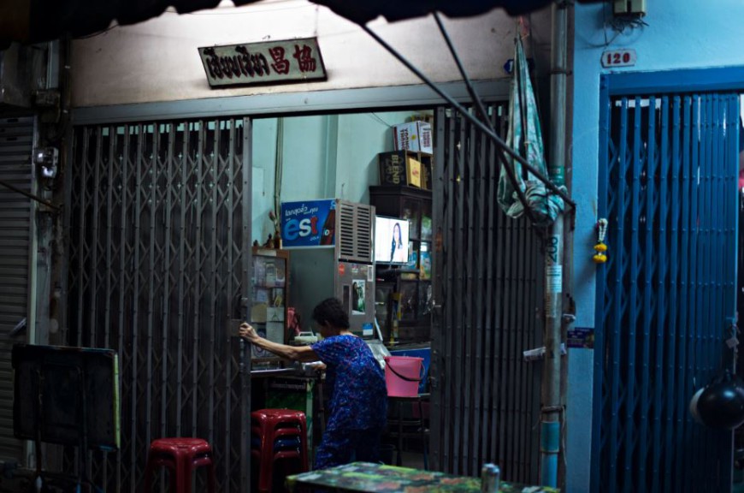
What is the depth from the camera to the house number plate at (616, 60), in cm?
561.7
